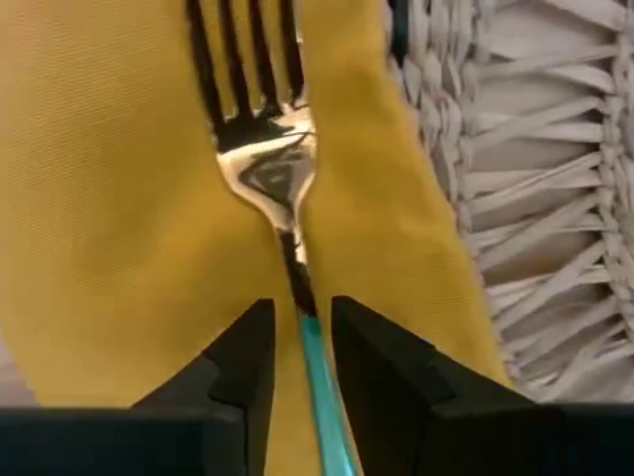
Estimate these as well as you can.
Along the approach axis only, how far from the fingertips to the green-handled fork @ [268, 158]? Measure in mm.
13 millimeters

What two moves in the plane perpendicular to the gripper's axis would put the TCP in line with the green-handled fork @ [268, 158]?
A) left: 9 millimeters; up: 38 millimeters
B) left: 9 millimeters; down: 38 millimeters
A)

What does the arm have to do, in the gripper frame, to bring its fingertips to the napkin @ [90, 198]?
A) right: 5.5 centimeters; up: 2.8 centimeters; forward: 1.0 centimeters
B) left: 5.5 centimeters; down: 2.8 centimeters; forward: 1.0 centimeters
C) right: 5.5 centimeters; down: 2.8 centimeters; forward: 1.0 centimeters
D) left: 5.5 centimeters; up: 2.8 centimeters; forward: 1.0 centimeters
D)

